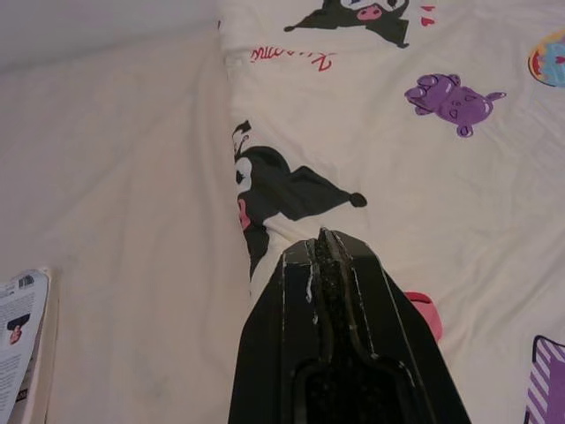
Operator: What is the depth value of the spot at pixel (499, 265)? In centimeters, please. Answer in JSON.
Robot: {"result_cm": 28.3}
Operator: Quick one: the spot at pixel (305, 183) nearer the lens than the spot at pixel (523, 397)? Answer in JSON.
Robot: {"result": false}
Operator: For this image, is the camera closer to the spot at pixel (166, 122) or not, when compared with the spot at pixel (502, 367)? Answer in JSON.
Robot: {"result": false}
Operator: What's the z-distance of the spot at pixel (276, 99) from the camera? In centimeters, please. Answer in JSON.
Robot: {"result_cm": 45.3}
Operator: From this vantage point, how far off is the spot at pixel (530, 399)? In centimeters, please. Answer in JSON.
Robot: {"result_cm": 23.2}
